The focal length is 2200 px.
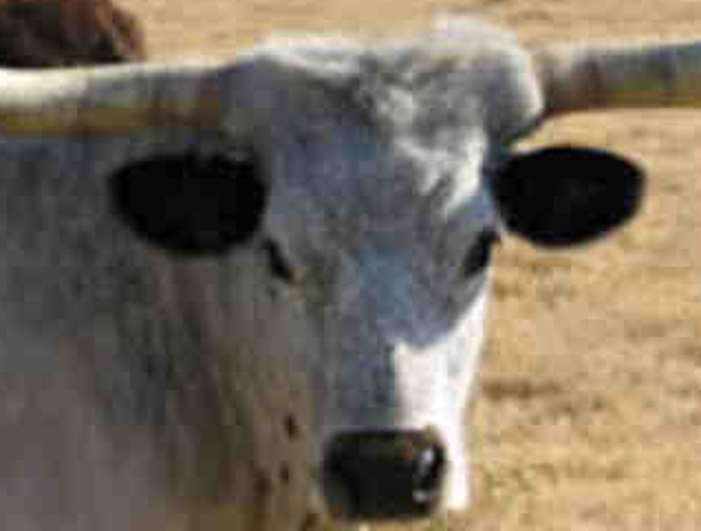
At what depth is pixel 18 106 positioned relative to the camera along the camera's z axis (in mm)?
3981

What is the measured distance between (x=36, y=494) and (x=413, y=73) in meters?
1.00

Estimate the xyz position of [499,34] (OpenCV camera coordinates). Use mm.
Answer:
(288, -448, 4243)

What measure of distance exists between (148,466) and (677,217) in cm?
673

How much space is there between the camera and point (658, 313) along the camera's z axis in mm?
8621

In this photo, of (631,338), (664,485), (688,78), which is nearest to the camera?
(688,78)

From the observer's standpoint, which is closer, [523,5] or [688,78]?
[688,78]

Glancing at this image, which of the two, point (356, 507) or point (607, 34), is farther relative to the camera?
point (607, 34)

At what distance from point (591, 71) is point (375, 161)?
2.16ft

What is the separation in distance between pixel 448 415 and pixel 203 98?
770 mm

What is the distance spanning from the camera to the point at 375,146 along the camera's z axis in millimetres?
3762

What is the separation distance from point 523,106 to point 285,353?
2.12ft

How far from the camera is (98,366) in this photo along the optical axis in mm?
4034

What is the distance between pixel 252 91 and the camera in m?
3.92

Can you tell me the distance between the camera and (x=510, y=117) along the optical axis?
399cm

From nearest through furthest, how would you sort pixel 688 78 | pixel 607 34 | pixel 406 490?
pixel 406 490 → pixel 688 78 → pixel 607 34

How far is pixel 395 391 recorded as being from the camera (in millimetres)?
3554

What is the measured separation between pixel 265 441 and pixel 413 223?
58 centimetres

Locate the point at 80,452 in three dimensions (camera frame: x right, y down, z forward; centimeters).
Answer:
(-48, 34, 393)

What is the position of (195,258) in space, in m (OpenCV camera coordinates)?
(-0.29, -0.01, 4.04)

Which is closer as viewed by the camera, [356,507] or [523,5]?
[356,507]

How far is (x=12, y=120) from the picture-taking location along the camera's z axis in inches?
157

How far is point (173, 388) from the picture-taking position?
408cm
